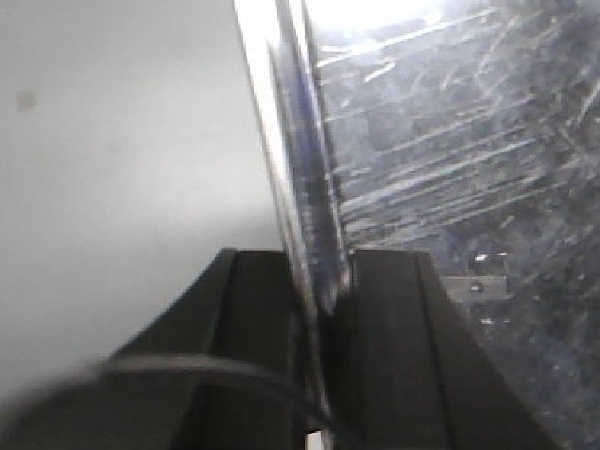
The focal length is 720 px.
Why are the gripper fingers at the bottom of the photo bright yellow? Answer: The gripper fingers are not bright yellow; they are black.
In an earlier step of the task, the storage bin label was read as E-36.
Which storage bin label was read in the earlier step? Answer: The storage bin label was read as E-36.
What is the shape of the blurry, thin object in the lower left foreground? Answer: It has a curved, arc-like shape.
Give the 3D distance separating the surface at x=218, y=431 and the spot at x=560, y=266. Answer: 0.119 metres
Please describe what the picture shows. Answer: The picture shows a close view of dark gripper fingers near the shiny edge of a clear, scratched panel, with a plain pale grey surface on the left and a blurry curved object in the foreground.
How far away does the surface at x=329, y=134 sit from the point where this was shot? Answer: 0.158 metres
